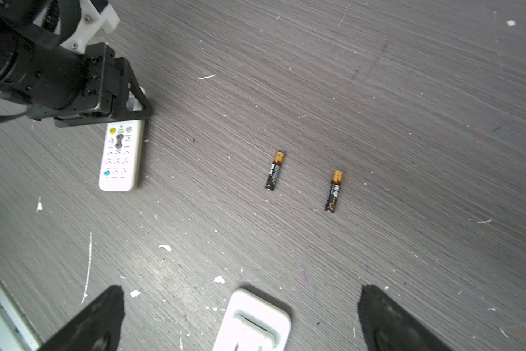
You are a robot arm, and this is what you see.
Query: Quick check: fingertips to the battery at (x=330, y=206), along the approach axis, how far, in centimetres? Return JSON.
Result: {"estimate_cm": 14.7}
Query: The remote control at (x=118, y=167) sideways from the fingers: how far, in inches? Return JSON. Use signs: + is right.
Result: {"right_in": -6.1}
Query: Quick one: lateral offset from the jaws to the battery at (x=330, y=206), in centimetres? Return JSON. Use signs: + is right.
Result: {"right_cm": 9.5}
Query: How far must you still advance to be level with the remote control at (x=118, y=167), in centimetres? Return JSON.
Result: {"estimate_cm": 21.4}
